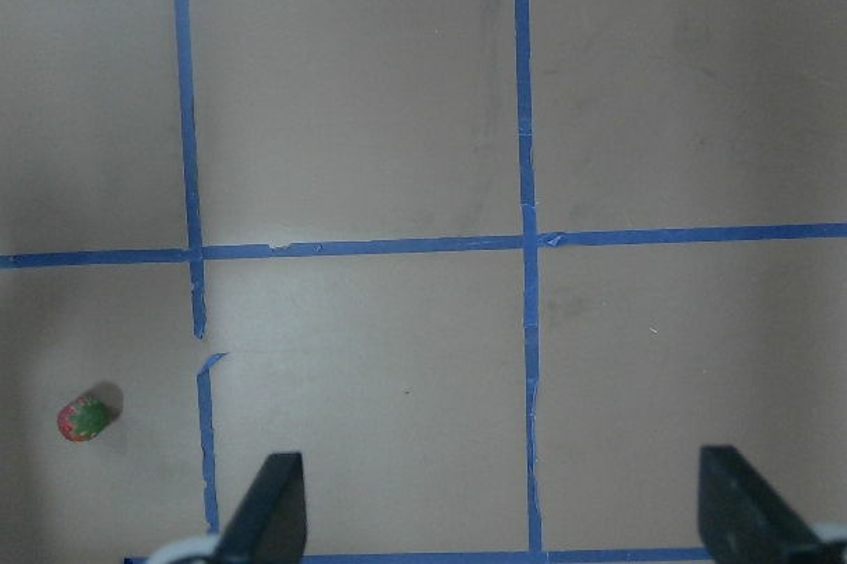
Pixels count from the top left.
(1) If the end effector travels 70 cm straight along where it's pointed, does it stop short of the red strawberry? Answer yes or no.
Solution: no
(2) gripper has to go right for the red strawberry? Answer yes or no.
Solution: no
